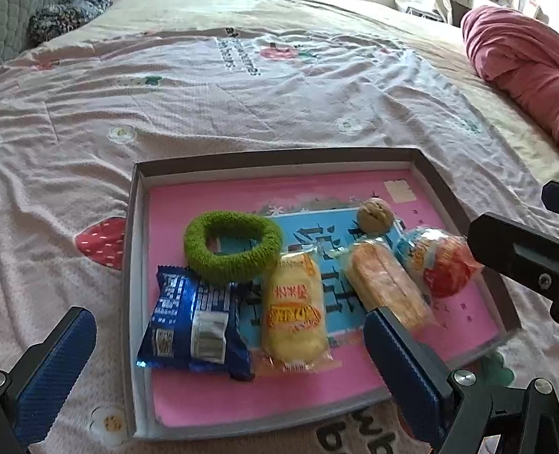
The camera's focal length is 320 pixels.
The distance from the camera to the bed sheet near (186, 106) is 14.5 inches.
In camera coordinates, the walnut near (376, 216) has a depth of 10.7 inches.
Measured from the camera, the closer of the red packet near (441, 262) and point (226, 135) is the red packet near (441, 262).
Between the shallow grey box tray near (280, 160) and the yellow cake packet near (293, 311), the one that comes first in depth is the yellow cake packet.
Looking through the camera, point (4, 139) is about 11.7 inches away.
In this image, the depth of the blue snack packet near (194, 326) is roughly 7.3 inches.
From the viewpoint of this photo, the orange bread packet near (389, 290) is 8.6 inches away.
